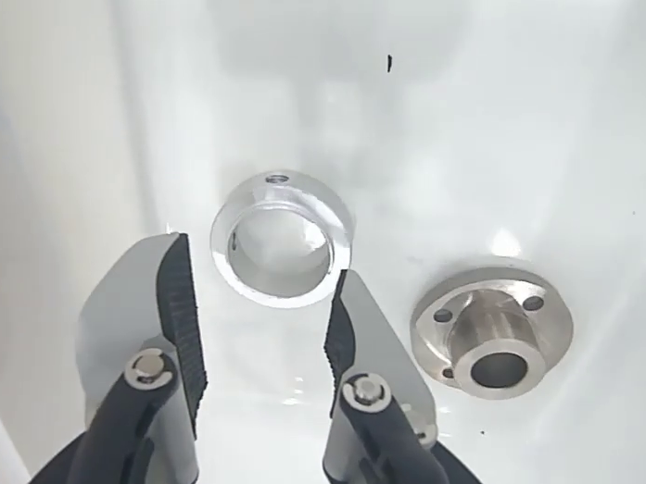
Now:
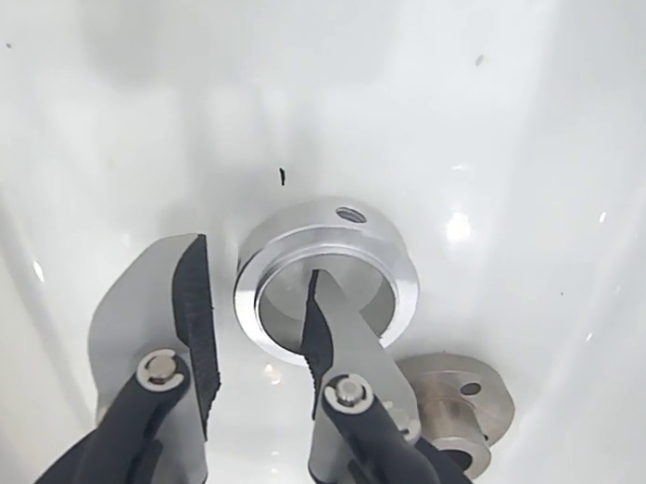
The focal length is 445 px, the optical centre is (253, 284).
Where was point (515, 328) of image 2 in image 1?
[583, 249]
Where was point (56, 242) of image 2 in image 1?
[172, 117]
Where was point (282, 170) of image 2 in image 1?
[386, 59]
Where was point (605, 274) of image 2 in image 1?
out of view
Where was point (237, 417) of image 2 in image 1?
[301, 319]
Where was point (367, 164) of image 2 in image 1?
[464, 60]
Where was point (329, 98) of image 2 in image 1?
out of view
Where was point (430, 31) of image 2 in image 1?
out of view
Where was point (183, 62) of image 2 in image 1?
out of view
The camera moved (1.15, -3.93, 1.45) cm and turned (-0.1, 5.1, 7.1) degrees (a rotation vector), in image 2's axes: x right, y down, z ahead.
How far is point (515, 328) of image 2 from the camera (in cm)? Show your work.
In image 1: (583, 249)
Lens distortion: too large to triangulate
Depth by eye ≈ 14.2 cm
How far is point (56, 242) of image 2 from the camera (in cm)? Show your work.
In image 1: (172, 117)
Lens distortion: small
Without the rotation = (172, 117) rotated by (0.1, -5.1, -7.1) degrees = (110, 126)
Parallax in y = 126 - 242 = -116 px
Pixels from centre = 126 - 284 = -158 px
Depth = (focal length * move down - pixels from centre * move ahead) / parallax = (445 * (-3.93) - (-158) * 1.45) / (-116) = (-1748.85 - (-229.1)) / (-116) = -1519.75 / (-116) = 13.1 cm
